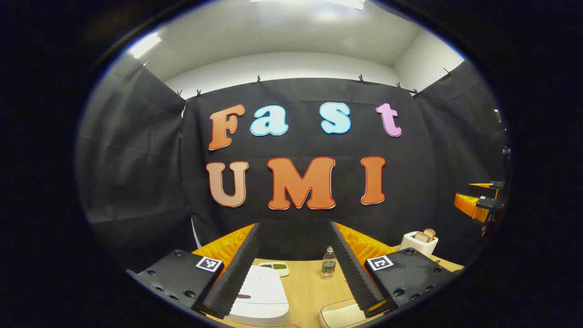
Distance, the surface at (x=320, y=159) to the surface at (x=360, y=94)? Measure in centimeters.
~56.8 cm
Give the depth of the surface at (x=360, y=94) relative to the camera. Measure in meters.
~0.759 m
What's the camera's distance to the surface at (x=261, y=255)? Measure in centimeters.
~73.4 cm
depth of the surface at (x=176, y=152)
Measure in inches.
~32.5 in
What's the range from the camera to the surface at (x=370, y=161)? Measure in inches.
~26.0 in
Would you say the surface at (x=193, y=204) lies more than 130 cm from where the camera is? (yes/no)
no
